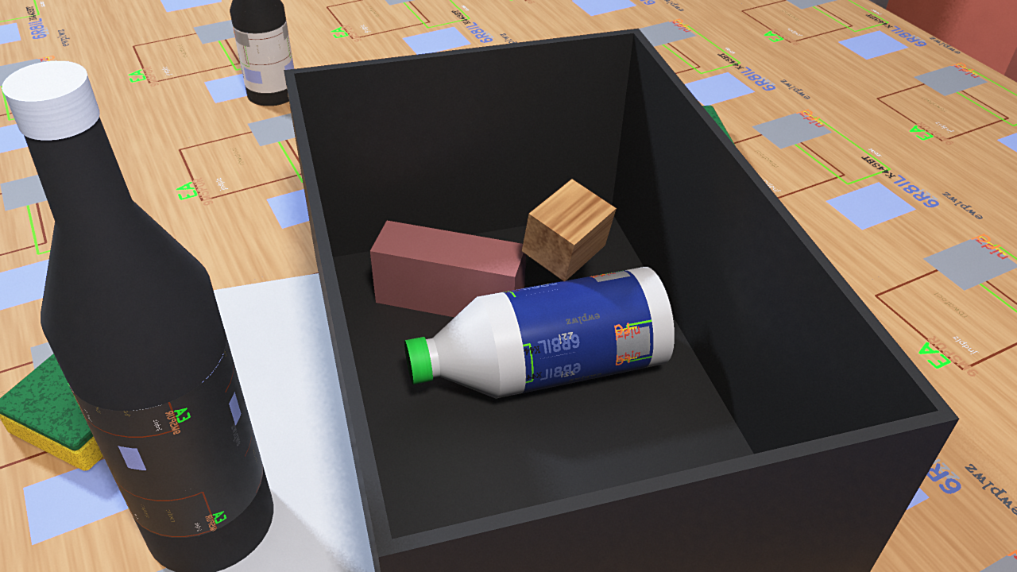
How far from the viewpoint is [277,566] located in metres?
0.520

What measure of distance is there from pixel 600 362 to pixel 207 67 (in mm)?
590

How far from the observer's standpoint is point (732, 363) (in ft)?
1.938

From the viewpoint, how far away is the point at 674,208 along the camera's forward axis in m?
0.637

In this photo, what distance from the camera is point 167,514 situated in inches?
18.57

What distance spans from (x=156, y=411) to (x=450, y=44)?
66.6 centimetres

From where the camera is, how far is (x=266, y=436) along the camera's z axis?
23.16 inches

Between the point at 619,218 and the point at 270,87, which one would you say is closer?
the point at 619,218

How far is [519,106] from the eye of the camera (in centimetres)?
67.0

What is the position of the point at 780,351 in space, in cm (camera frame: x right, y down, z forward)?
(16.1, 3.9, 52.5)

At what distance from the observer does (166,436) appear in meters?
0.430

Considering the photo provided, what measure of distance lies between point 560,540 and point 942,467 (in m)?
0.339

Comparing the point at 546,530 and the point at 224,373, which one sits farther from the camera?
the point at 224,373

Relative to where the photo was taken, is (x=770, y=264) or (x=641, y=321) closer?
(x=770, y=264)

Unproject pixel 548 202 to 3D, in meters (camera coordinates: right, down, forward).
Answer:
(0.027, -0.057, 0.600)

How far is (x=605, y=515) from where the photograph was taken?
0.365 m

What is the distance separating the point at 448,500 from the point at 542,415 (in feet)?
0.297
